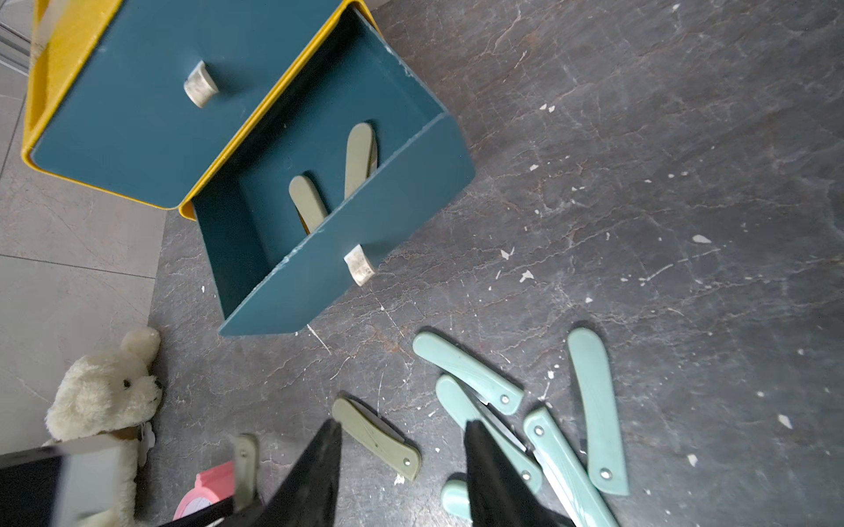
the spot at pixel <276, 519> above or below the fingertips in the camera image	below
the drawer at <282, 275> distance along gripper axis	3.5 in
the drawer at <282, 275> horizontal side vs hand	left
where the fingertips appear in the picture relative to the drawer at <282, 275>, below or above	below
